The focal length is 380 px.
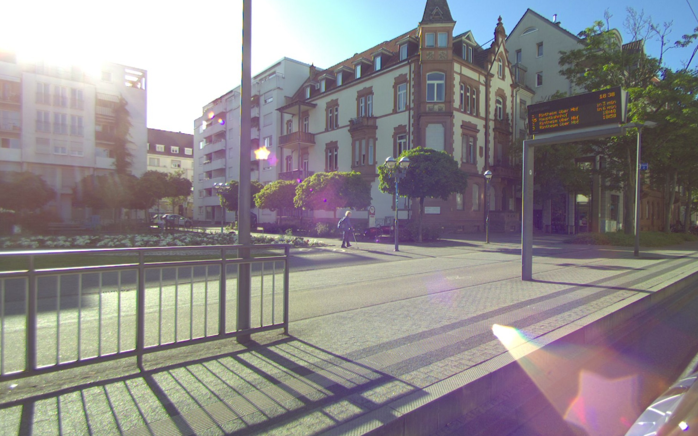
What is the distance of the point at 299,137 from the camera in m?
39.4

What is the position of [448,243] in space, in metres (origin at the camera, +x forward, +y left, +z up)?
(19.44, -5.06, -1.27)

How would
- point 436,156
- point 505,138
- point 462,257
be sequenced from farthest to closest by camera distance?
1. point 505,138
2. point 436,156
3. point 462,257

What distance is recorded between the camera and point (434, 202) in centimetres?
3003

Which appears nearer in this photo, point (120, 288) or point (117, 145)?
point (120, 288)

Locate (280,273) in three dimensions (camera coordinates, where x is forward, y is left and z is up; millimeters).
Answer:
(10274, 1837, -1413)

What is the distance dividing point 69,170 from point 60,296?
44.3m

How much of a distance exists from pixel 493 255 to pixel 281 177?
3137cm

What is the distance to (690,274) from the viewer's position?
818 cm

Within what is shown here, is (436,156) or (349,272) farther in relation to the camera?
(436,156)

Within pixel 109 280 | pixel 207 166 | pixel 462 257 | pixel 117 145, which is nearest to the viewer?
pixel 109 280

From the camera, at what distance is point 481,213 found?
107ft

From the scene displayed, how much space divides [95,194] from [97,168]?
8.40 m

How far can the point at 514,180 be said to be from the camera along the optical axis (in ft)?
116

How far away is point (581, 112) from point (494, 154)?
92.7 feet

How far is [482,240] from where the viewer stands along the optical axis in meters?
21.4

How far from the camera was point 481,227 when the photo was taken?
32.7 m

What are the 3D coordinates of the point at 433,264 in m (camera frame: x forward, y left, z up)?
(10.97, -2.40, -1.29)

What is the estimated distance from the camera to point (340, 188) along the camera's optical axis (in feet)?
84.3

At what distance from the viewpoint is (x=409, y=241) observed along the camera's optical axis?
70.3 ft

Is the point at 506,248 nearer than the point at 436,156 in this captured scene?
Yes

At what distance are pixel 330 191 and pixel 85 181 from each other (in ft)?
90.8

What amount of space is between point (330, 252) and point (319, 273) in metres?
4.69
